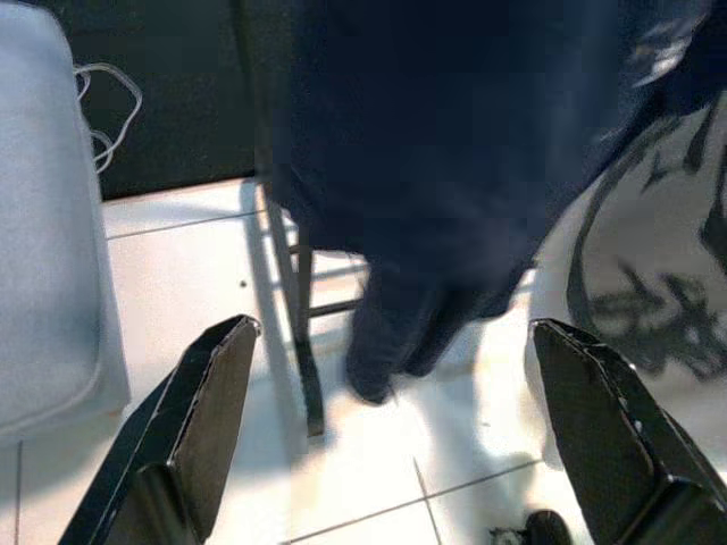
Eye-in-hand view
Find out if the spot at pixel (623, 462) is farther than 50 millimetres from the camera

yes

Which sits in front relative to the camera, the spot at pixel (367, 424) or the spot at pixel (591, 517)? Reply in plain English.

That's the spot at pixel (591, 517).

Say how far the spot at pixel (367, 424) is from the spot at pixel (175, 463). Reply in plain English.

Looks like 679 millimetres.

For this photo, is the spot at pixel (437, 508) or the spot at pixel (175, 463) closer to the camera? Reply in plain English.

The spot at pixel (175, 463), by the look of it.

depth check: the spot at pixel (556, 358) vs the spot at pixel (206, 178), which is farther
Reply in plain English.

the spot at pixel (206, 178)

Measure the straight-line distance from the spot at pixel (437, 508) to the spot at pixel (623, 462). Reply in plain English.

roughly 674 millimetres

